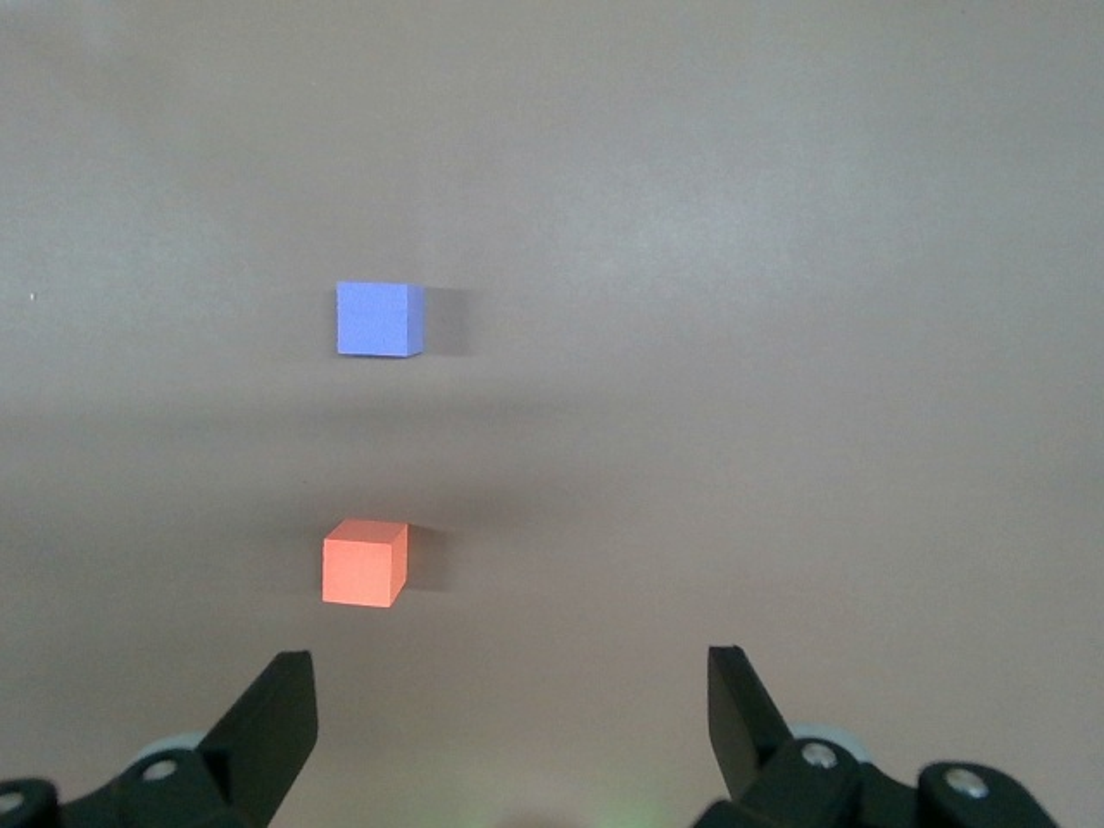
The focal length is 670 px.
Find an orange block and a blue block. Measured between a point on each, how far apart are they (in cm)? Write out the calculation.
Orange block: at (363, 551), depth ≈ 59.0 cm
Blue block: at (382, 318), depth ≈ 55.2 cm
Difference in the image plane ≈ 20.2 cm
Depth difference = 59.0 − 55.2 = 3.8 cm
Distance = √(difference in the image plane² + depth difference²) = √(20.2² + 3.8²) = 20.6 cm
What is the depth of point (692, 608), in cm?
65.4
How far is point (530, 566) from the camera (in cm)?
65.1
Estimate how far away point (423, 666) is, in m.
0.674
